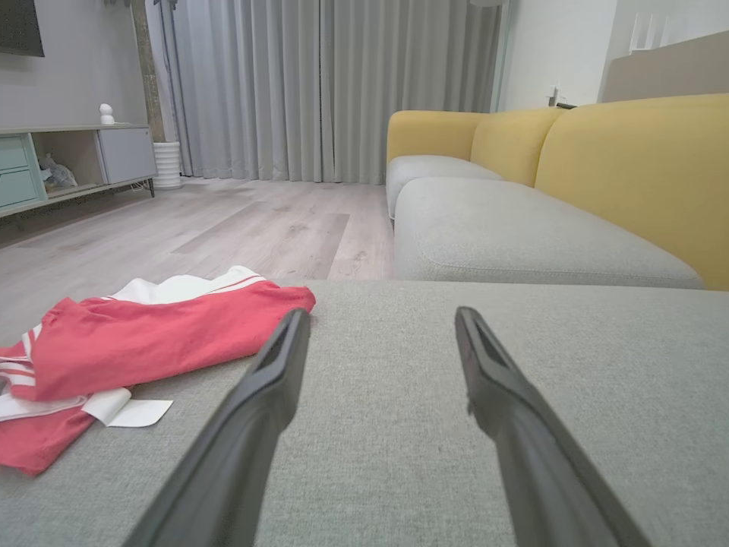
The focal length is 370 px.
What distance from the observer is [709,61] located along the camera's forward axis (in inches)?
43.21

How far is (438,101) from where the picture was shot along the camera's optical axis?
3.469 metres

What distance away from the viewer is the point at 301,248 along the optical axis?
5.866ft

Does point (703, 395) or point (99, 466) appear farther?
point (703, 395)

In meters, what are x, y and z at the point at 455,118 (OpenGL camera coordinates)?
(0.668, 1.137, -2.731)

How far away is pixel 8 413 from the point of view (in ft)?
0.773

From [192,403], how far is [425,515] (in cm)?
17.3

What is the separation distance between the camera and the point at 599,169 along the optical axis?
1.146 metres

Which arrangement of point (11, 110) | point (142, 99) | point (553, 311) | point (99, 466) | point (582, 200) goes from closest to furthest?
point (99, 466), point (553, 311), point (582, 200), point (11, 110), point (142, 99)

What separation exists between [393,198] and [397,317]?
5.307ft

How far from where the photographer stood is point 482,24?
323.5 centimetres

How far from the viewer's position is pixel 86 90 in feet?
8.374

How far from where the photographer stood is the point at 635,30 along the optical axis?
1545 mm

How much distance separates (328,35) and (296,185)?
133.1 cm

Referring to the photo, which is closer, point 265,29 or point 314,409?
point 314,409

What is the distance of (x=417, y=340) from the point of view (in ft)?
1.083

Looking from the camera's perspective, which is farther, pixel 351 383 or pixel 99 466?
pixel 351 383

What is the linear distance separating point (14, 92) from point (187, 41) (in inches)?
68.98

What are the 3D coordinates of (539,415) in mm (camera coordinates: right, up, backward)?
(34, -28, -70)

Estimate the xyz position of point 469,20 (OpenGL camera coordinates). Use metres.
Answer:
(0.916, 2.202, -3.227)

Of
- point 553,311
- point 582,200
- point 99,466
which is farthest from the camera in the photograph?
point 582,200

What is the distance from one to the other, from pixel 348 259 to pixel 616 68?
1453mm

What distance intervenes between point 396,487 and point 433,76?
3776 millimetres
